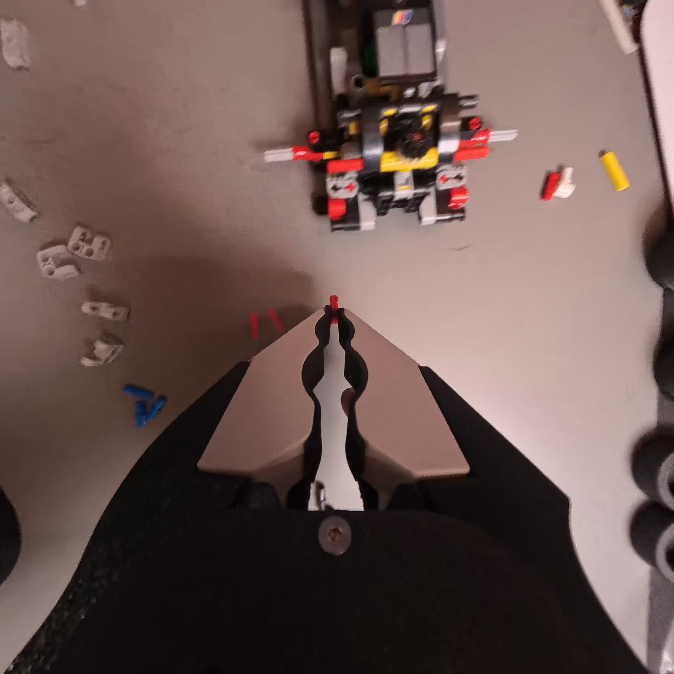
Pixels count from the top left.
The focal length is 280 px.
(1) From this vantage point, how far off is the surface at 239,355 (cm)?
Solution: Approximately 17.2 cm.
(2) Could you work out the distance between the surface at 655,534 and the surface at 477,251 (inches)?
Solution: They're about 7.8 in apart.
